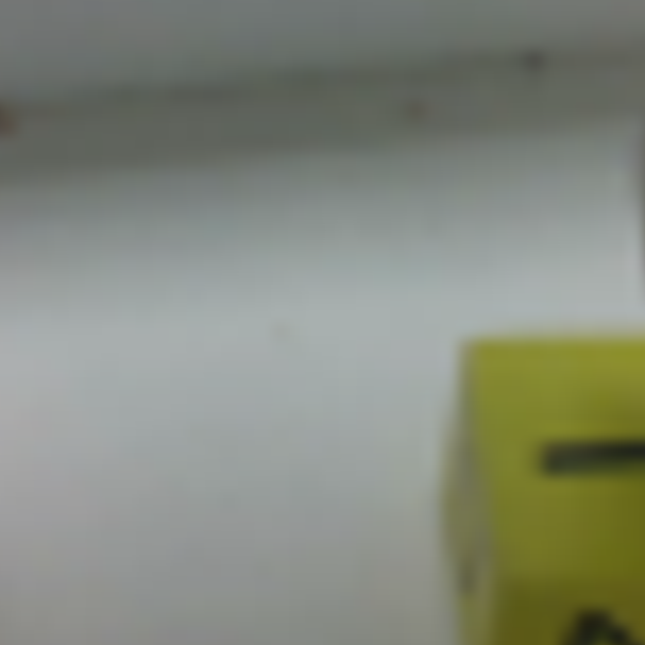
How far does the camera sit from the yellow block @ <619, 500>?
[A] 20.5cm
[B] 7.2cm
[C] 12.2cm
A

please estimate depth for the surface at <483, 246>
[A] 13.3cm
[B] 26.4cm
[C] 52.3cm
B

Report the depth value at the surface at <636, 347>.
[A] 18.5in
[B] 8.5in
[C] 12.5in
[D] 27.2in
B

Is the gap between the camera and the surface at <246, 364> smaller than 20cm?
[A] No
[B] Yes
A

